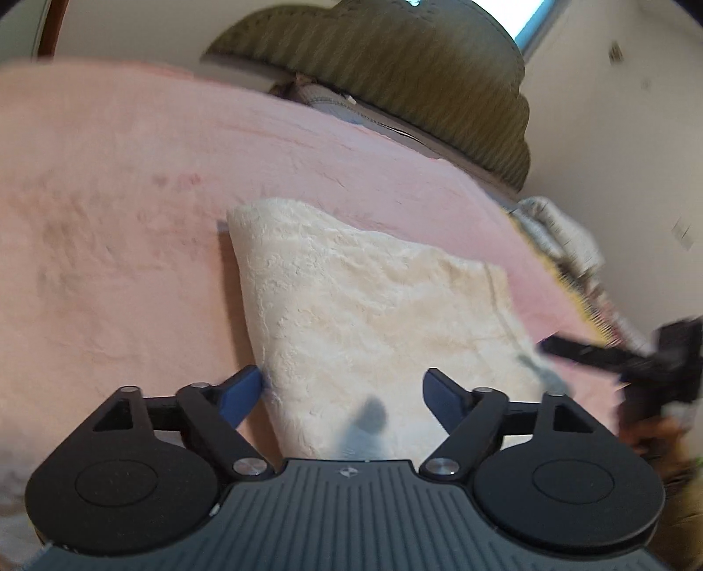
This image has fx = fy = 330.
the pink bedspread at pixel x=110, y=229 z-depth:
18.5 cm
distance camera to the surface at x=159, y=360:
15.1 cm
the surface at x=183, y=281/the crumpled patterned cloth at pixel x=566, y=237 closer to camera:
The surface at x=183, y=281
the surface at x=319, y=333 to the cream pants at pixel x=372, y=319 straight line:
4.7 cm
